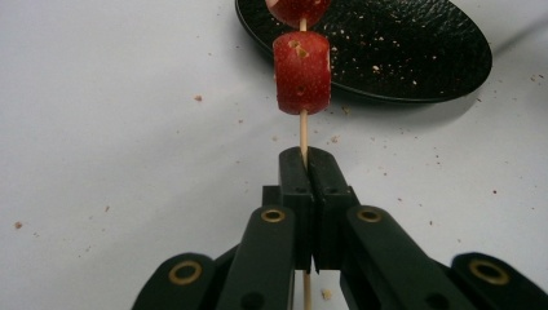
- What's the front-to-back distance from the surface at column 71, row 79 to the surface at column 437, row 66, relative to the camera, in mm? No need to be exact.
= 39
- Order the surface at column 527, row 149 and the surface at column 211, row 14 by distance to the camera: which is closest?
= surface at column 527, row 149
- Between the surface at column 437, row 66 and the surface at column 242, row 74, what's the distance, in mm? No need to be exact.
= 149
